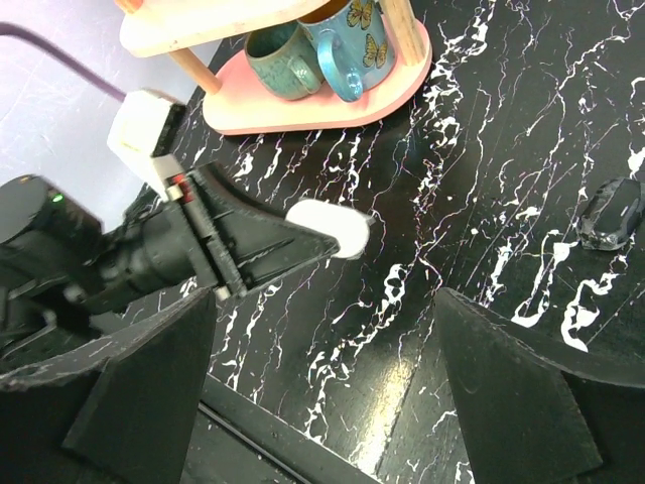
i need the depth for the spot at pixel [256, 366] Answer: roughly 46.5 centimeters
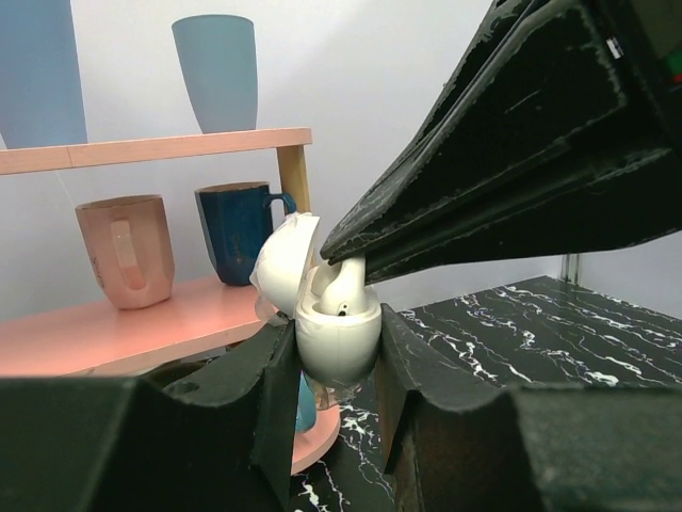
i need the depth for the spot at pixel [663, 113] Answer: roughly 6.8 centimeters
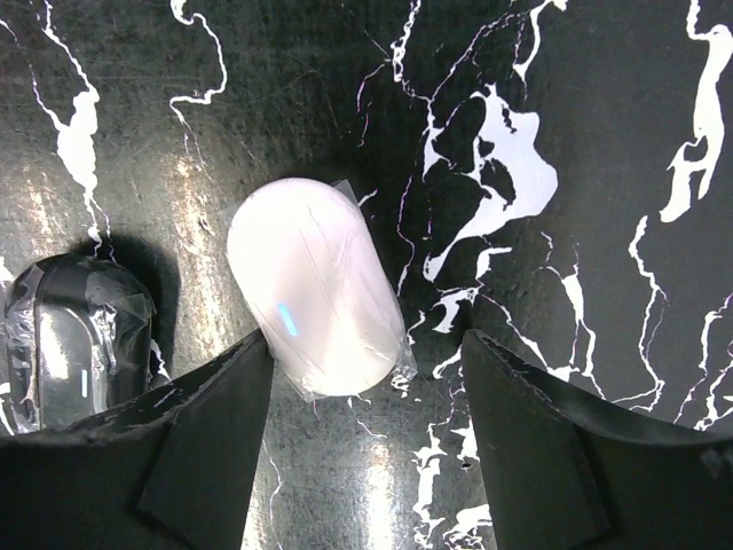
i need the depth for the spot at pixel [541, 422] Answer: roughly 8.0 centimeters
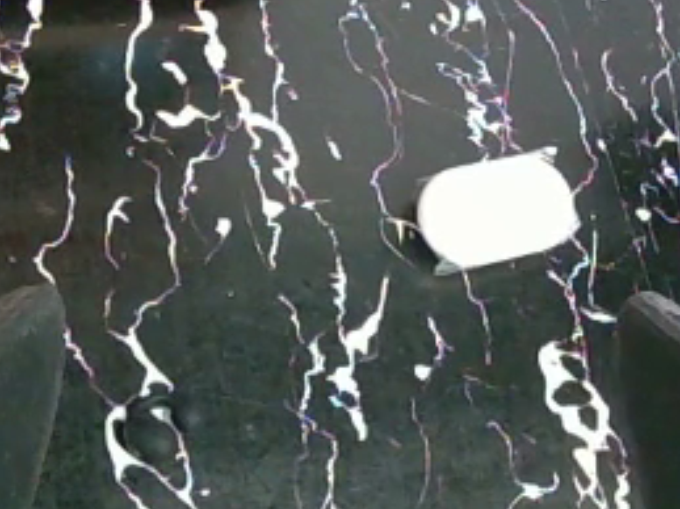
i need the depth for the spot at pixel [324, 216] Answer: roughly 39.4 centimeters
